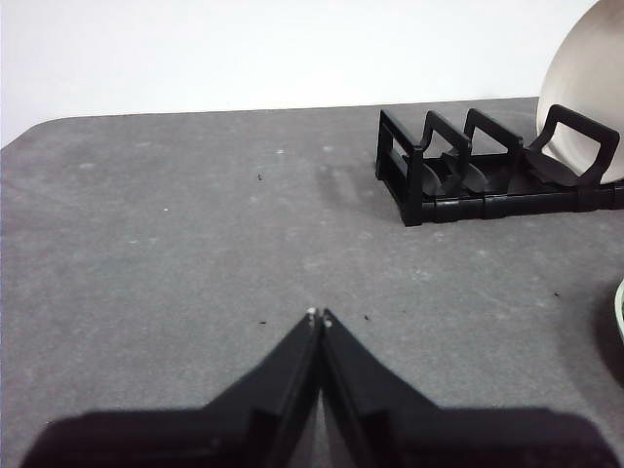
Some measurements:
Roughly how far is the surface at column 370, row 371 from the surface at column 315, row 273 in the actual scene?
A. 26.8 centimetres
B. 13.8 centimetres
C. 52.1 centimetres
A
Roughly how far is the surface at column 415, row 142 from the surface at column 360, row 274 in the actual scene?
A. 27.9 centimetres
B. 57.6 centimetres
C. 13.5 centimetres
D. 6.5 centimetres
C
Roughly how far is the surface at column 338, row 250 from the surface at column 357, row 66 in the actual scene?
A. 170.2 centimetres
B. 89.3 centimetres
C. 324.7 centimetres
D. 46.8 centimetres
D
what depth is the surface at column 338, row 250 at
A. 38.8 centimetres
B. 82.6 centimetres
A
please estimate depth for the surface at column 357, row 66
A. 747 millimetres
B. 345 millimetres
A
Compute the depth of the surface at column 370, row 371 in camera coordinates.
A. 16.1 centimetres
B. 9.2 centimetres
B
